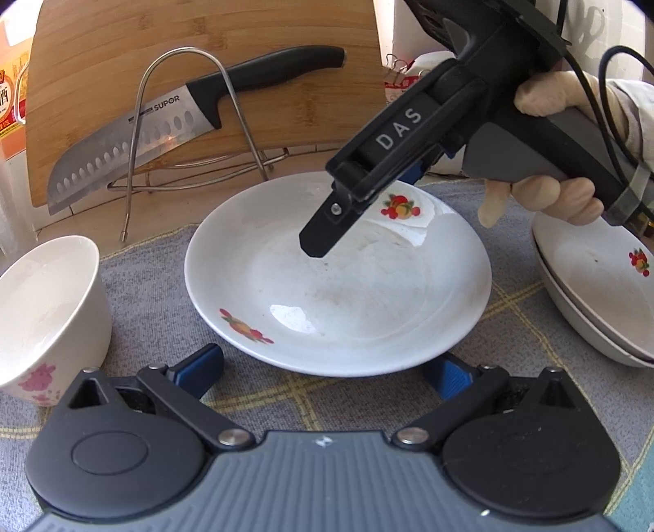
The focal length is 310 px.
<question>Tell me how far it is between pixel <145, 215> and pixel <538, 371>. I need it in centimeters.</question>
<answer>33.7</answer>
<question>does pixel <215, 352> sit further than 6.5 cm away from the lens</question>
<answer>yes</answer>
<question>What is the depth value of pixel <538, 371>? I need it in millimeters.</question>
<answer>137</answer>
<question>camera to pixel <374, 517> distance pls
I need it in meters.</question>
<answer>0.038</answer>
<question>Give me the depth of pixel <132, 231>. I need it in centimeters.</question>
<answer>23.4</answer>
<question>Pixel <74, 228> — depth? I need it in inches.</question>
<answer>9.8</answer>
